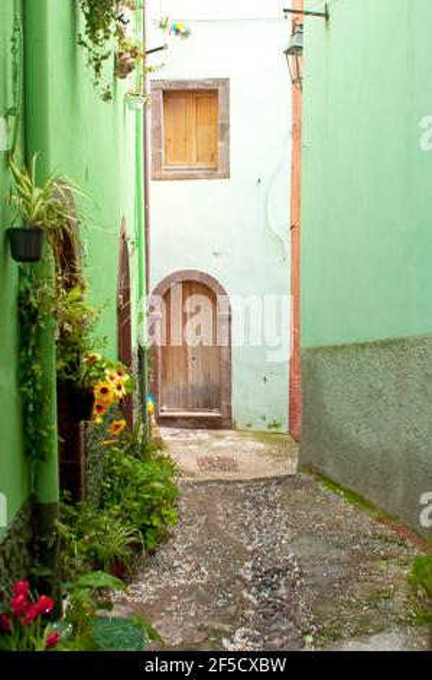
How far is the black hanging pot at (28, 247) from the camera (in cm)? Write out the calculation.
Opposite edges: (7, 236), (45, 236)
True size: about 14.4 cm
Apparent size = 45 - 7 = 38 px
Focal length: about 770 px
Depth = focal length * true size / apparent size = 770 * 14.4 / 38 = 291.8 cm
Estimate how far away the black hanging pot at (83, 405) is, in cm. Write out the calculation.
Opposite edges: (81, 387), (81, 422)
True size: about 18.2 cm
Apparent size = 422 - 387 = 35 px
Depth = focal length * true size / apparent size = 770 * 18.2 / 35 = 400.4 cm
